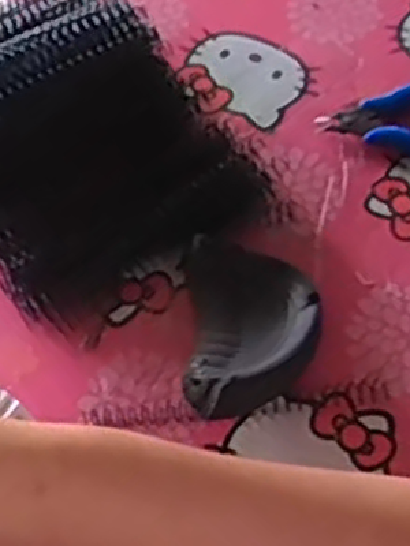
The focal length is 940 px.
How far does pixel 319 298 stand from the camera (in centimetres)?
49.3

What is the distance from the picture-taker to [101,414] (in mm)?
465

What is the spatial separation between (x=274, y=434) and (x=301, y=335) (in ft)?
0.170

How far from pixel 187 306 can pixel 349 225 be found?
10.8 centimetres

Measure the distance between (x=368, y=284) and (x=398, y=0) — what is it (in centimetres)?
23.3

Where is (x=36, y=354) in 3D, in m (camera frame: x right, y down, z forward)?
(-0.089, 0.043, 0.490)

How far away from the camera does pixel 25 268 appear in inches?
20.00

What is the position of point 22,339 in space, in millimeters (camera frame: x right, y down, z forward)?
(-97, 35, 496)

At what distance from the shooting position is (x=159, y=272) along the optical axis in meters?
0.518

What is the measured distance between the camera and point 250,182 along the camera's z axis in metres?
0.531

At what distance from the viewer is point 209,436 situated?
465mm

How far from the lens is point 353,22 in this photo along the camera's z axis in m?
0.628

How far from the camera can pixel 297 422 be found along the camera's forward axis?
471 mm

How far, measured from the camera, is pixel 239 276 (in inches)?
19.86

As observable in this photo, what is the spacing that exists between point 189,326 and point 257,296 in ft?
0.130

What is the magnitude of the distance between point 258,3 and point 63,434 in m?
0.453

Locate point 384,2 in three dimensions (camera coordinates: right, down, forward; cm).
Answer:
(12.2, -18.4, 63.9)
